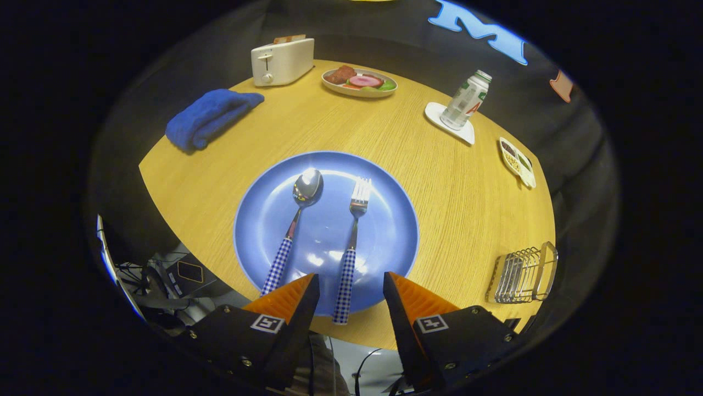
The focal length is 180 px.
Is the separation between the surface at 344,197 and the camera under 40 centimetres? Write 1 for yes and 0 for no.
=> 1
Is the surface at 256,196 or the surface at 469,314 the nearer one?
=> The surface at 469,314.
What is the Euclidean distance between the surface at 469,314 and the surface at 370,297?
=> The distance is about 10.5 centimetres.
